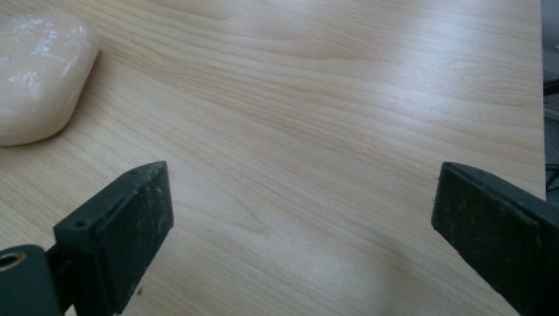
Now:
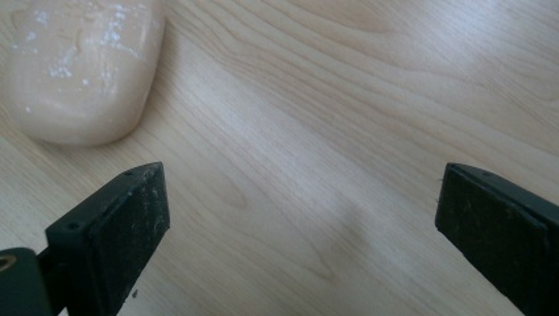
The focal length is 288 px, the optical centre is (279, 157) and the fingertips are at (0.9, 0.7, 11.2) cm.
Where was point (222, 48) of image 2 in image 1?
[152, 65]
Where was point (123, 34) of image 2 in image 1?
[53, 48]
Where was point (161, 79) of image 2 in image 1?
[95, 92]
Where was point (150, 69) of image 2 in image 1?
[80, 74]
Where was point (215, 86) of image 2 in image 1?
[146, 91]
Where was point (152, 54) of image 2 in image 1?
[81, 63]
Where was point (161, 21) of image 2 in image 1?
[93, 44]
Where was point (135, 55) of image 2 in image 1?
[63, 61]
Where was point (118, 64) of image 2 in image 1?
[46, 67]
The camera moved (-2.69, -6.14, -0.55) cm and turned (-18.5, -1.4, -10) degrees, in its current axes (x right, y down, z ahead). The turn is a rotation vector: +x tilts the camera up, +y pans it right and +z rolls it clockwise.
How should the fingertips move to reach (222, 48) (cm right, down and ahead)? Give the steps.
Match in image 1: (152, 65)
Lens distortion: small
Without the rotation = (152, 65) rotated by (18.5, 1.4, 10) degrees = (167, -78)
Shift in y = -78 − 48 = -126 px
Pixels from centre = -78 − 157 = -235 px
Depth = (focal length × move down − pixels from centre × move ahead) / shift = (288 × (-6.14) − (-235) × (-0.55)) / (-126) = (-1768.32 − 129.25) / (-126) = -1897.57 / (-126) = 15.1 cm
Right of the camera = (x − centre x) × depth / focal length = (222 − 279) × 15.1 / 288 = -3.0 cm
Down from the camera = (y − centre y) × depth / focal length = (48 − 157) × 15.1 / 288 = -5.7 cm
Offset = (right, down, depth) − fingertips = (-3.0, -5.7, 15.1) − (0.9, 0.7, 11.2) = (-3.9, -6.4, 3.9) cm
Would closing now pinch that exact spot? no
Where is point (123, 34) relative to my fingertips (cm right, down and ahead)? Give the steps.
Match in image 1: (53, 48)
Lens distortion: small
Without the rotation = (53, 48) rotated by (18.5, 1.4, 10) degrees = (49, -124)
Shift in y = -124 − 34 = -158 px
Pixels from centre = -124 − 157 = -281 px
Depth = (focal length × move down − pixels from centre × move ahead) / shift = (288 × (-6.14) − (-281) × (-0.55)) / (-158) = (-1768.32 − 154.55) / (-158) = -1922.87 / (-158) = 12.2 cm
Right of the camera = (x − centre x) × depth / focal length = (123 − 279) × 12.2 / 288 = -6.6 cm
Down from the camera = (y − centre y) × depth / focal length = (34 − 157) × 12.2 / 288 = -5.2 cm
Offset = (right, down, depth) − fingertips = (-6.6, -5.2, 12.2) − (0.9, 0.7, 11.2) = (-7.5, -5.9, 1.0) cm
Would closing now pinch that exact spot? no
